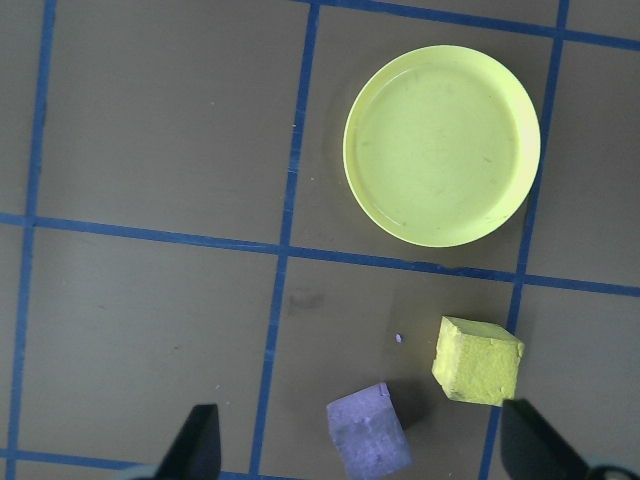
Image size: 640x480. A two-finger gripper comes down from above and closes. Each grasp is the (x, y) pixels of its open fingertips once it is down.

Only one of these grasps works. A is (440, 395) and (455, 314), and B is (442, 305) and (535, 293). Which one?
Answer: A

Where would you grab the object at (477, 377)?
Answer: [[463, 402], [482, 315]]

